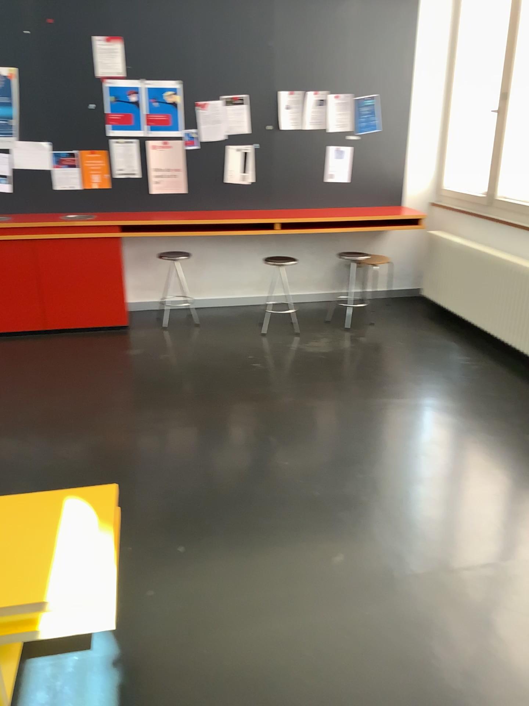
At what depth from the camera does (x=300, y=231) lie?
4938 mm

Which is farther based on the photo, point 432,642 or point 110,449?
point 110,449

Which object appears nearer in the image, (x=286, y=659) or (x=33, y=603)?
(x=33, y=603)

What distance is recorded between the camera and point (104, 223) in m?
4.59

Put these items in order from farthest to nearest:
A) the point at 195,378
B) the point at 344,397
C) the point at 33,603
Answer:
1. the point at 195,378
2. the point at 344,397
3. the point at 33,603

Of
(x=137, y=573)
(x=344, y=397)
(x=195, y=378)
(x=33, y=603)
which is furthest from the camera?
(x=195, y=378)

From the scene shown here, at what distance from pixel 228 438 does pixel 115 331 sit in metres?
2.03

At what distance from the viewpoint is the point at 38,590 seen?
5.10ft

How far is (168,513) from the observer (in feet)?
8.36

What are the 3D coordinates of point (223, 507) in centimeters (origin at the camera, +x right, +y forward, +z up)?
(-18, 260, -72)

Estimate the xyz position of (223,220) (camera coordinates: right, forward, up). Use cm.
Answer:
(-33, 477, 101)

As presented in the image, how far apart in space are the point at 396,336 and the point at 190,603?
3.13m

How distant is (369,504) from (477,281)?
262 centimetres

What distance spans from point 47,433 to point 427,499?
2.01 meters

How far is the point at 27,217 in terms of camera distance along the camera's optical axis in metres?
4.55

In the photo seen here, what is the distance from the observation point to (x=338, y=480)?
9.18ft

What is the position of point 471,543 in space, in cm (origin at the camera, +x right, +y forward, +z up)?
(84, 237, -80)

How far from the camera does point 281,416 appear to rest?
3412mm

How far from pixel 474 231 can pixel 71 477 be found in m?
3.70

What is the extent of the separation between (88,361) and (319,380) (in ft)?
5.42

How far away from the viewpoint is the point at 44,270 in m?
4.62

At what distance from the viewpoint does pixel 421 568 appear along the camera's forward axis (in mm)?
2230

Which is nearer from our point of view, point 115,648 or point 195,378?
point 115,648
